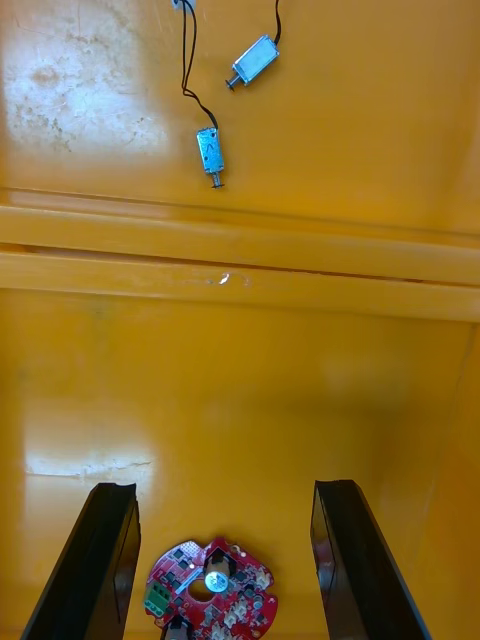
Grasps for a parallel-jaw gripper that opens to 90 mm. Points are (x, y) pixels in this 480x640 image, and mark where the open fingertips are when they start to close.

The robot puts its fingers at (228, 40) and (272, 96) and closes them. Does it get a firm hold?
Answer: Yes

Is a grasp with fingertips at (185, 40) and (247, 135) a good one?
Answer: No

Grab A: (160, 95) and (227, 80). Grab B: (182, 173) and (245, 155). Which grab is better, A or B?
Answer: B

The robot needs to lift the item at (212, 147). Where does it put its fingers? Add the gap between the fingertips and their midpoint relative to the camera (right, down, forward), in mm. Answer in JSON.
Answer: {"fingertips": [[181, 166], [242, 153]], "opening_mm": 32, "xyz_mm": [-9, -78, 204]}

